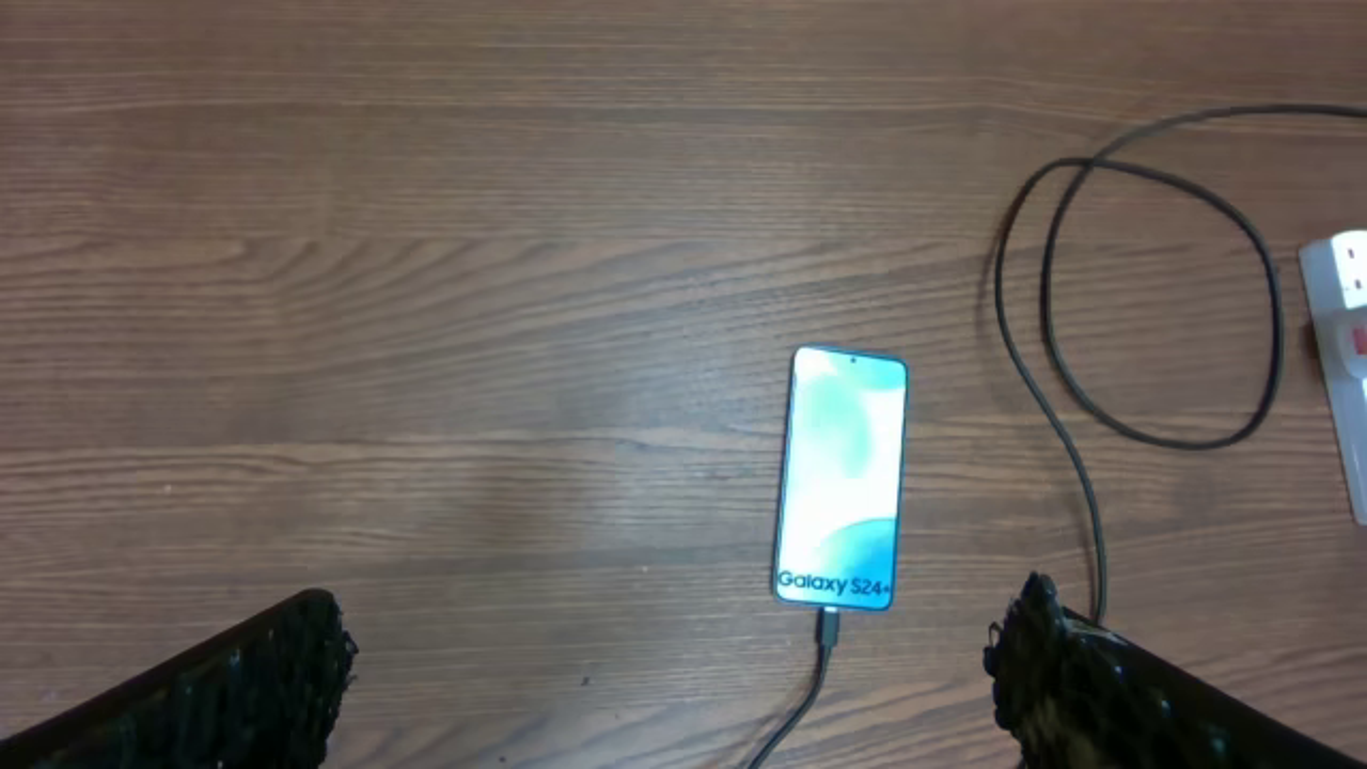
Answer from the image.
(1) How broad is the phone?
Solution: 75 millimetres.
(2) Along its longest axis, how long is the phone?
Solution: 157 millimetres.
